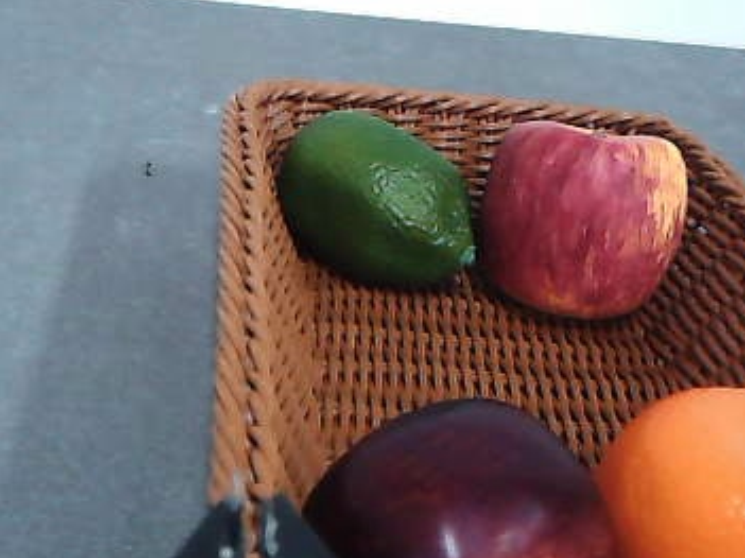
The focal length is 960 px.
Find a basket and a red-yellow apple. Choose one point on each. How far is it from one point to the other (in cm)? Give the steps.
Basket: pixel (325, 355), depth ≈ 33.7 cm
Red-yellow apple: pixel (584, 206), depth ≈ 32.8 cm
Difference in the image plane ≈ 10.1 cm
Depth difference = 33.7 - 32.8 = 0.9 cm
Distance = √(difference in the image plane² + depth difference²) = √(10.1² + 0.9²) = 10.1 cm
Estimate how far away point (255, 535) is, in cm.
13.0
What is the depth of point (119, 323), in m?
0.356
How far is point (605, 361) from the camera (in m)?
0.352
